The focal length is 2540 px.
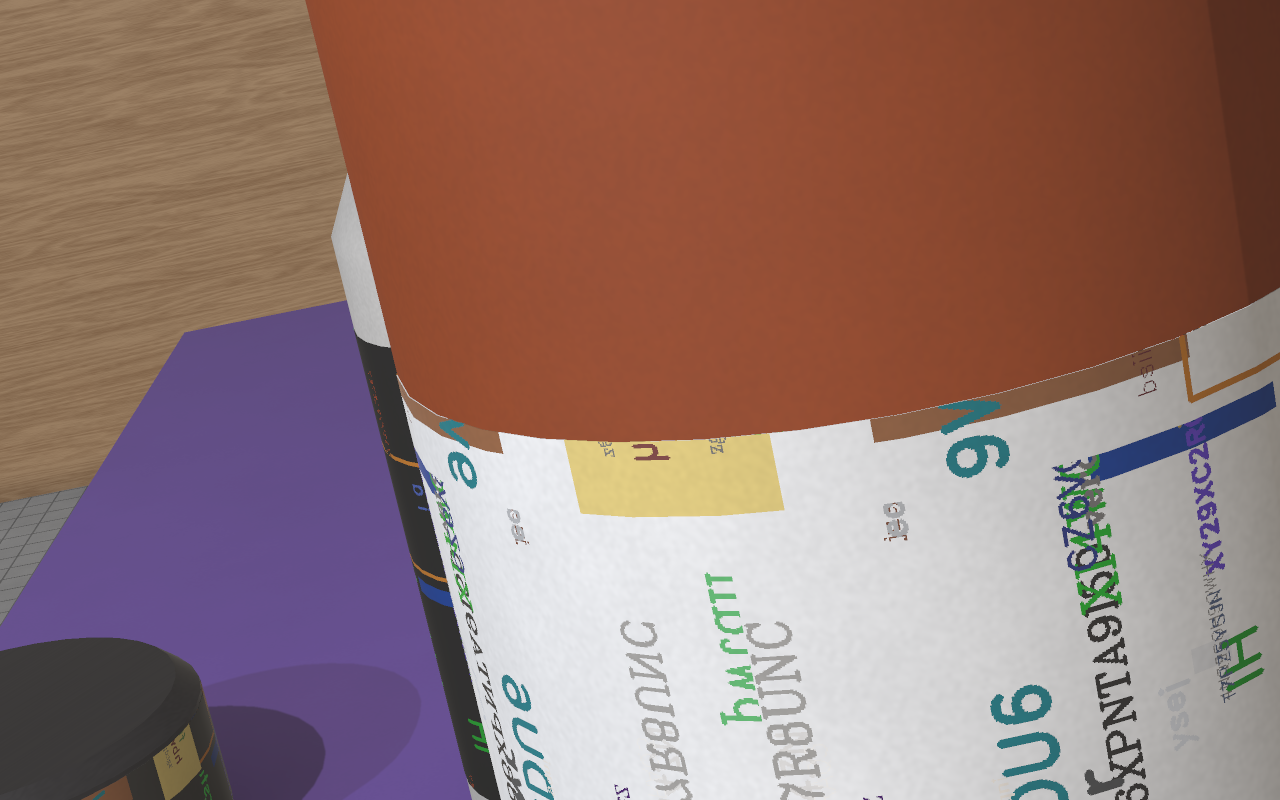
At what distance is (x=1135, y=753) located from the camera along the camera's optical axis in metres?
0.202

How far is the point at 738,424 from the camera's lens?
0.637 feet

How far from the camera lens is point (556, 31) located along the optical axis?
0.188m

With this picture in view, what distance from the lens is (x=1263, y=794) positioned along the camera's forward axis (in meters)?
0.208

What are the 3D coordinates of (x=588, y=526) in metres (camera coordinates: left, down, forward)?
(0.004, 0.010, 0.204)

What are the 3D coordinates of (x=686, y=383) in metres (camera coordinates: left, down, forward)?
(-0.004, -0.001, 0.194)

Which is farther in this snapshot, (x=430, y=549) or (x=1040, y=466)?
(x=430, y=549)

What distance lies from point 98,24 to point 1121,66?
108.71 inches

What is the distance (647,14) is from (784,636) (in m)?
0.050

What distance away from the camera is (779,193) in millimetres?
187

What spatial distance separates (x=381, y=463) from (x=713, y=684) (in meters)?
0.522

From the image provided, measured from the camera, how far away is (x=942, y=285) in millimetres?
189

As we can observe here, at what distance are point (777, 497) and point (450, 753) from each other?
340mm

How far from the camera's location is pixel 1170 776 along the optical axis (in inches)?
8.01

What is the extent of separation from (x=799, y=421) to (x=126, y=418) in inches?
112.60

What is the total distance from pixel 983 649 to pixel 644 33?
0.179 ft

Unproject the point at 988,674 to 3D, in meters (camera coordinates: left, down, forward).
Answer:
(-0.027, 0.021, 0.198)

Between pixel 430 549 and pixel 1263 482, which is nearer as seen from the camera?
pixel 1263 482

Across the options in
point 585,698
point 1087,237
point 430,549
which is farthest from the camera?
point 430,549

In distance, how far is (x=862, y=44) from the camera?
0.183m

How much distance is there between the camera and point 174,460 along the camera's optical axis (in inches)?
30.07

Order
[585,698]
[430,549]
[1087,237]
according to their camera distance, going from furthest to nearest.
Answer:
[430,549], [585,698], [1087,237]
